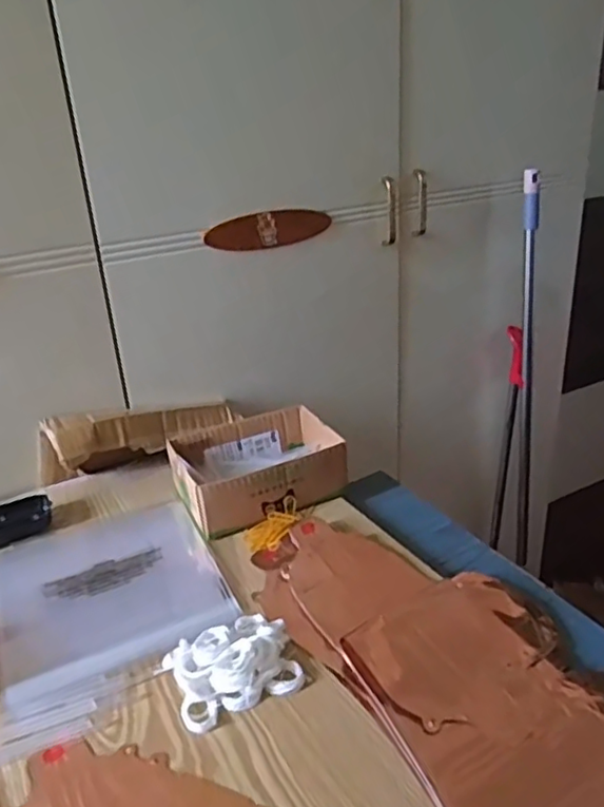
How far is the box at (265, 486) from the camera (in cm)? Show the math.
Opposite edges: (176, 491), (345, 445)
Real size ~ 20.9 cm
Size in pixels = sqrt((345 - 176)**2 + (491 - 445)**2) = 175 px
Focal length ~ 660 px
Distance = focal length * real size / size in pixels = 660 * 20.9 / 175 = 78.8 cm
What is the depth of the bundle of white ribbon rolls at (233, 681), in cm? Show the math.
Opposite edges: (180, 717), (301, 667)
Real size ~ 11.1 cm
Size in pixels = sqrt((301 - 180)**2 + (717 - 667)**2) = 131 px
Distance = focal length * real size / size in pixels = 660 * 11.1 / 131 = 55.9 cm
